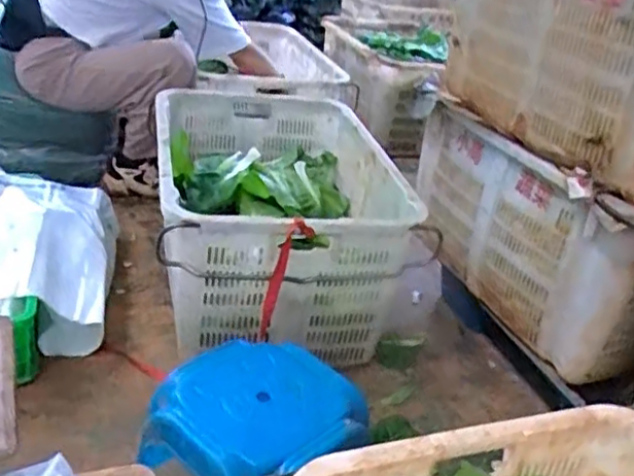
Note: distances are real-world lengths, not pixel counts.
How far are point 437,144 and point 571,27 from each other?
39.6 centimetres

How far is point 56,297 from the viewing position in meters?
1.19

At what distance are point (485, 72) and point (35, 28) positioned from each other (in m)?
1.30

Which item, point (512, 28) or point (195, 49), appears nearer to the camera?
point (512, 28)

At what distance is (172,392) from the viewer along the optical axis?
0.89 metres

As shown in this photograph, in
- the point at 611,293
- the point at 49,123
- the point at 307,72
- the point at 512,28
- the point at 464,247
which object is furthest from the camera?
the point at 307,72

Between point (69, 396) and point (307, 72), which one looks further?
point (307, 72)

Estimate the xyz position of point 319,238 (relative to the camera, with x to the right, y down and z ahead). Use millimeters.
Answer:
(4, 1, 1163)

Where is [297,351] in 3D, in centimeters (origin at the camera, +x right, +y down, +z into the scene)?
(-2.8, 16.7, 98.4)

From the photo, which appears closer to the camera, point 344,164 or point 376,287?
point 376,287

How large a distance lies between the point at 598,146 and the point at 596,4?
0.22 metres

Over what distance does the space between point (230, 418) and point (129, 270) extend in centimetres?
81.3

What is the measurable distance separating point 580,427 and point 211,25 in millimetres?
1427

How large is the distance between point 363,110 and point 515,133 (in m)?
1.15

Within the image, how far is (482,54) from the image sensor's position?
130.7 centimetres

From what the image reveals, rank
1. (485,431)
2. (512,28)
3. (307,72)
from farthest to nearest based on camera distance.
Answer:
(307,72) → (512,28) → (485,431)

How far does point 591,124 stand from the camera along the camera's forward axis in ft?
3.49

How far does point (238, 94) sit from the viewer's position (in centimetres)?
171.6

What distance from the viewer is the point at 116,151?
6.032 ft

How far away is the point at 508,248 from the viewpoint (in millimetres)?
1262

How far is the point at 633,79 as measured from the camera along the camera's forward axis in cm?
98.7

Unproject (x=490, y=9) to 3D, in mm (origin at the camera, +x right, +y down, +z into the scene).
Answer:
(323, -424, 1246)

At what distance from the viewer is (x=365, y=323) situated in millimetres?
1299
